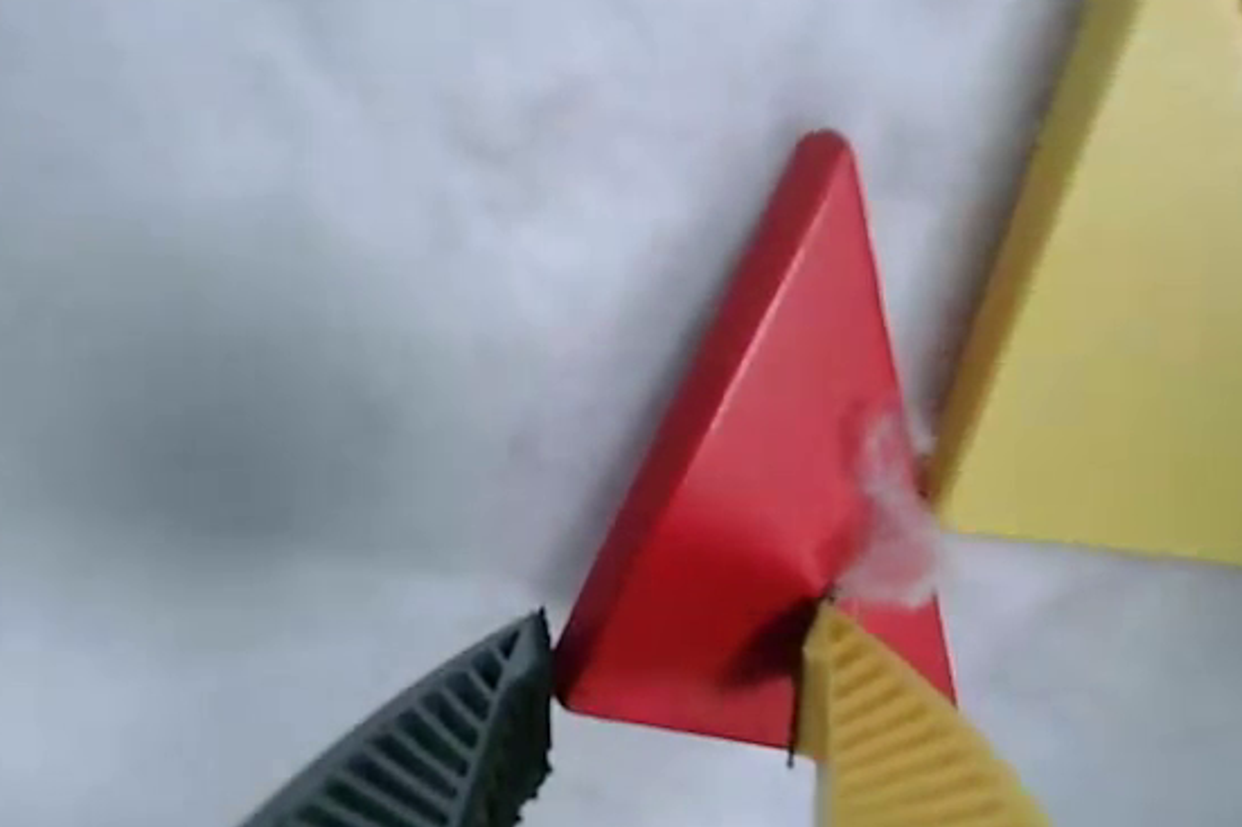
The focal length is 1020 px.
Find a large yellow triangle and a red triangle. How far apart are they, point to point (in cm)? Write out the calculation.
Large yellow triangle: pixel (1143, 397), depth ~ 11.7 cm
Red triangle: pixel (742, 514), depth ~ 11.6 cm
Difference across the image ~ 4.8 cm
Depth difference = 11.7 - 11.6 = 0.1 cm
Total distance = sqrt(difference across the image**2 + depth difference**2) = sqrt(4.8**2 + 0.1**2) = 4.8 cm
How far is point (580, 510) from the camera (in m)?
0.130
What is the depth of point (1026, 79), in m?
0.102
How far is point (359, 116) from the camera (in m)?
0.103
